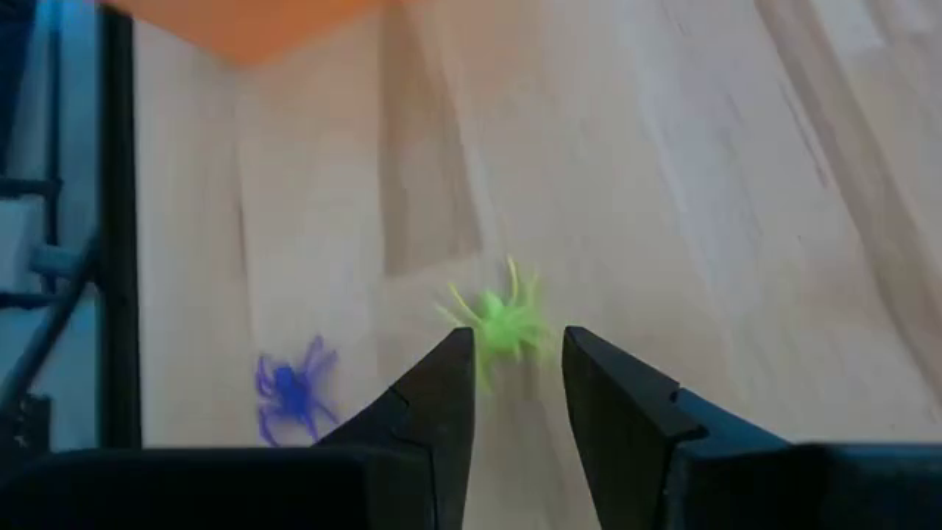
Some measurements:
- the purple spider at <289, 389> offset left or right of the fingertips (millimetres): left: 70
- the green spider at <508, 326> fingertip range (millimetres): 17
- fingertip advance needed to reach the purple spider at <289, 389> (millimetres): 27
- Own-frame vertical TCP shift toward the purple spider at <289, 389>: down
